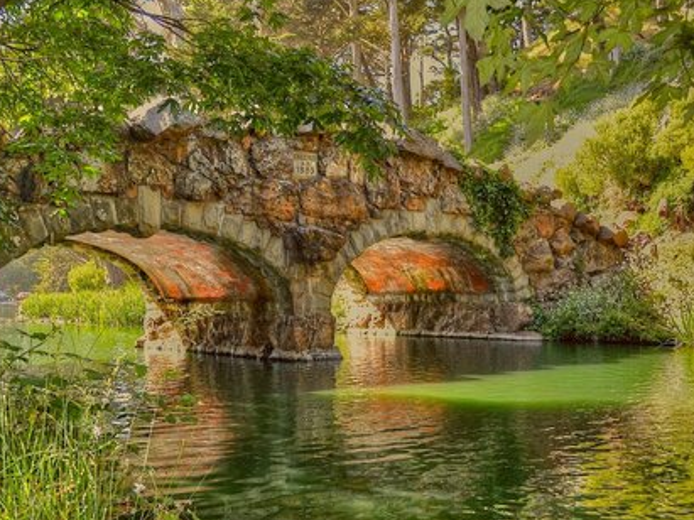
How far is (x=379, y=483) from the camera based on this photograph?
4.92m

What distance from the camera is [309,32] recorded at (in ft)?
94.1

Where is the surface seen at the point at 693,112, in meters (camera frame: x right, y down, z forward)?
(1.12, -0.48, 2.58)

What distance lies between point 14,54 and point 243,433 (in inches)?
164

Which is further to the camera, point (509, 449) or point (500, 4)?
point (509, 449)

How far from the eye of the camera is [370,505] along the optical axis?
14.5 ft

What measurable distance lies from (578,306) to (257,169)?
7824 millimetres

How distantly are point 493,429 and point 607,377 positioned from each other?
412cm

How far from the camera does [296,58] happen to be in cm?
561

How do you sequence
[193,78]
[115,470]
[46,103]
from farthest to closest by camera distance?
[46,103], [193,78], [115,470]

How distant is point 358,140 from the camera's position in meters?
5.47

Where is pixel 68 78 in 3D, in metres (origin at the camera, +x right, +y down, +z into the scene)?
(-2.50, -1.63, 6.74)

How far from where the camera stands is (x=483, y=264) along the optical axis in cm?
1667

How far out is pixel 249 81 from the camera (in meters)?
5.40

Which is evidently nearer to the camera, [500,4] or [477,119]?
[500,4]

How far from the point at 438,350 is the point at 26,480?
13029mm

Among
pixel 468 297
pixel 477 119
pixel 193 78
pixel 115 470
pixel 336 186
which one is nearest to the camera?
pixel 115 470

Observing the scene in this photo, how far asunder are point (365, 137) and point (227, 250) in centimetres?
772

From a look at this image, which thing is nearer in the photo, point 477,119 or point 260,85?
point 260,85

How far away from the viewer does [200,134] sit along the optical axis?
1153 cm

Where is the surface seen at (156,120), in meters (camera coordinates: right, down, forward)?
(-2.77, -2.03, 10.96)

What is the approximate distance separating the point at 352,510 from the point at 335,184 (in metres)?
9.34

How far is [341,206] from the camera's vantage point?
43.6ft
